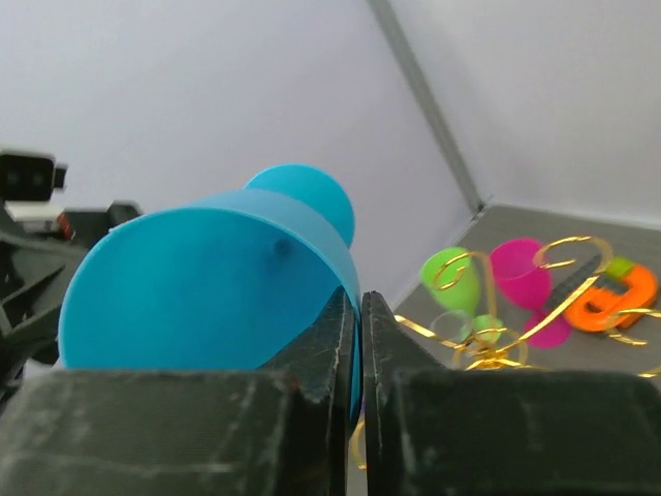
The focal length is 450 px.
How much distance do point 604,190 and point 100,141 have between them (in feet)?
2.806

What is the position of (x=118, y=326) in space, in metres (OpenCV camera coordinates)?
(-0.062, 0.023, 0.135)

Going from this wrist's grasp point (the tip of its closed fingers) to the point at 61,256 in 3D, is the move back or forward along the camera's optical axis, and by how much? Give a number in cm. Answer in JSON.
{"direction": "forward", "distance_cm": 14.8}

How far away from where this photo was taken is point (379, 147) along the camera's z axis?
93.9 cm

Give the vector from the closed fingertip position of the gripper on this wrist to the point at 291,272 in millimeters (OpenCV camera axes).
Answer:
(-24, -8, 30)

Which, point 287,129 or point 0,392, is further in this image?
point 287,129

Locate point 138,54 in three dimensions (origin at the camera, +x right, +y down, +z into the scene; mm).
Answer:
(-292, -297, 707)

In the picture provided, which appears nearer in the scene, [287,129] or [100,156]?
[100,156]

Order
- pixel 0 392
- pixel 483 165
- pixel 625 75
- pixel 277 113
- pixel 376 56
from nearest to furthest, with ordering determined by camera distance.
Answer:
pixel 0 392
pixel 625 75
pixel 277 113
pixel 376 56
pixel 483 165

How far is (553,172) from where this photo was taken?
2.764 ft

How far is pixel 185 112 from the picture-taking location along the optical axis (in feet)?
2.471

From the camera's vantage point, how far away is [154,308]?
14.7 cm

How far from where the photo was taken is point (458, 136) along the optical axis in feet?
3.234

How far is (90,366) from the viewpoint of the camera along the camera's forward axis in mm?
126

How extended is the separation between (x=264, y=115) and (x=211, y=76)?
10.8 cm

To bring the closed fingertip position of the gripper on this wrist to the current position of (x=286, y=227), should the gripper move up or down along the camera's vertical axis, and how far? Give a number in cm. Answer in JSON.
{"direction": "up", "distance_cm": 2.2}

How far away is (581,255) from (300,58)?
62.5cm

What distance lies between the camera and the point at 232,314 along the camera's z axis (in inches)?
6.71

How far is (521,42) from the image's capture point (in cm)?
70.4

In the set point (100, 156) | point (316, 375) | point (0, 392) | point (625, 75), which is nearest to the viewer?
point (316, 375)

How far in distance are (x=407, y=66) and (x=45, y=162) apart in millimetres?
728

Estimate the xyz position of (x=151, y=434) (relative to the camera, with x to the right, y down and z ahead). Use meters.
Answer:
(-0.013, 0.013, 0.032)

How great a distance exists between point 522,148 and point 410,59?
29.2 cm

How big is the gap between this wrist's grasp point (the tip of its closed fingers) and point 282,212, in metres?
0.043

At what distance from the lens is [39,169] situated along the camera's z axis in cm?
38.3

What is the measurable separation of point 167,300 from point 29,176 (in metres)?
0.303

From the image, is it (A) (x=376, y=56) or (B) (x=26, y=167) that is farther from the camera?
(A) (x=376, y=56)
